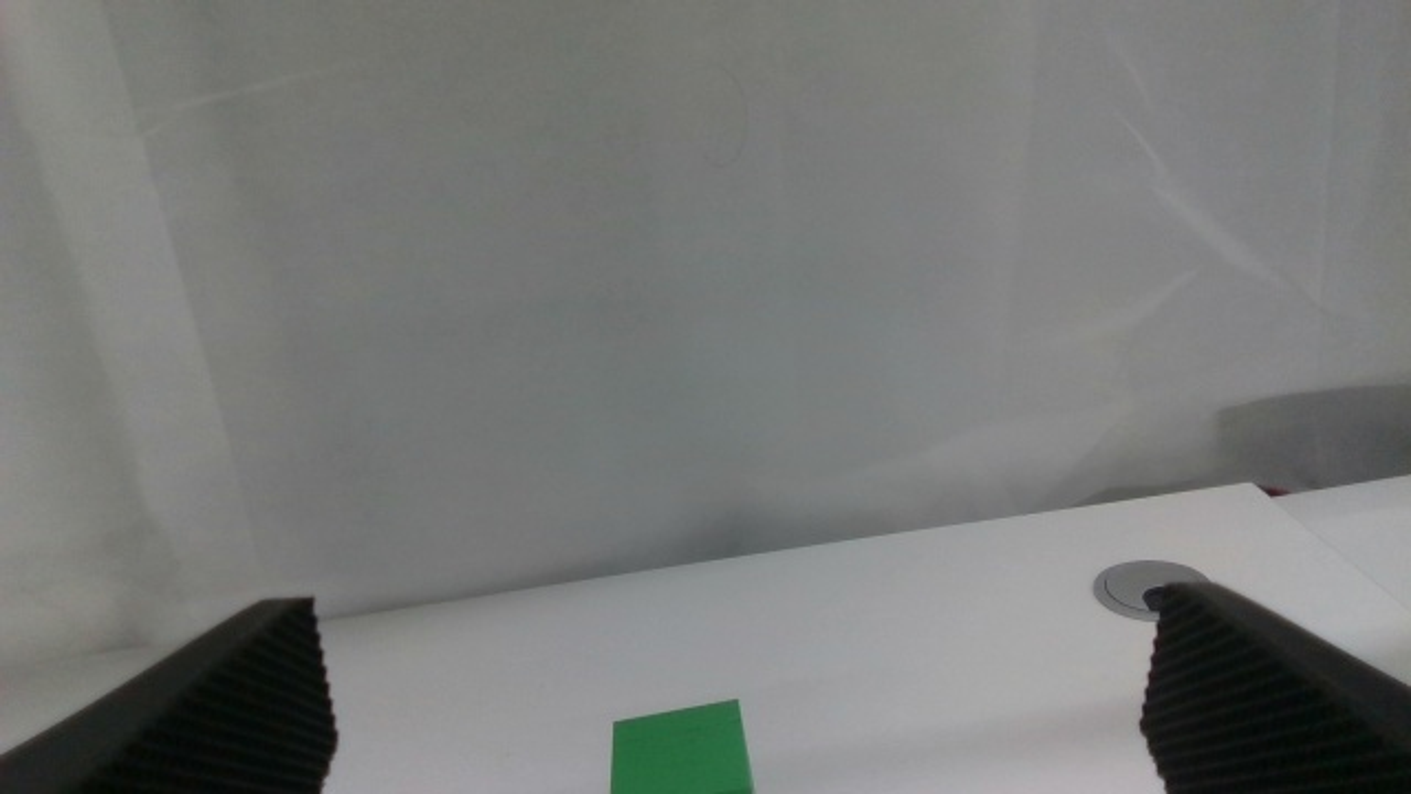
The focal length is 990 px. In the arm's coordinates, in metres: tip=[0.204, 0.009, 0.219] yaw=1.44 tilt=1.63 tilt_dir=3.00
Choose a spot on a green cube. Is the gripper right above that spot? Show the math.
Green cube: at (680, 746)
Spot straight below the gripper: below the image
Offset right in the image ≈ -0.040 m
Offset up in the image ≈ 0.223 m
Image right, in the arm's axes = (cos(yaw), sin(yaw)) = (cos(1.44), sin(1.44)) = (0.130, 0.991)
Image up, in the arm's axes = (-sin(yaw), cos(yaw)) = (-0.991, 0.130)
Move = offset right × image right + offset up × image up = -0.040 × (0.130, 0.991) + 0.223 × (-0.991, 0.130) = (-0.226, -0.011) m
New position = tip + move = (0.204, 0.009) + (-0.226, -0.011) = (-0.022, -0.002) m
Length of the move = √((-0.226)² + (-0.011)²) = 0.226 m
Lined up (within 0.02 m)? 0.226 ≥ 0.02, so no
